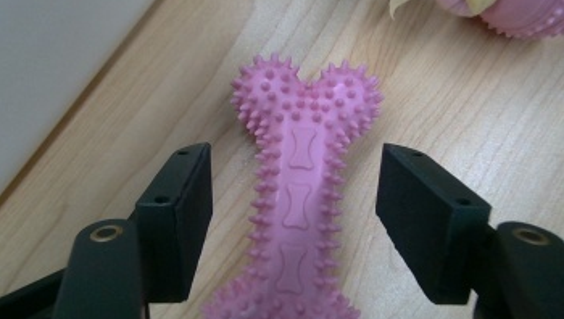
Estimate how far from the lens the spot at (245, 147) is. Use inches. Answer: 6.1 inches
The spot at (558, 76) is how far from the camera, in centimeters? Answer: 16.1 centimeters
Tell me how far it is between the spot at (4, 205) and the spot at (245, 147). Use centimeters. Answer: 10.9 centimeters
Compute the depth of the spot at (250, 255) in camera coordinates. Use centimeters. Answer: 12.1 centimeters
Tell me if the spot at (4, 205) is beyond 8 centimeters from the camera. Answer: Yes
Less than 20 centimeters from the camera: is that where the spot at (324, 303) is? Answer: Yes
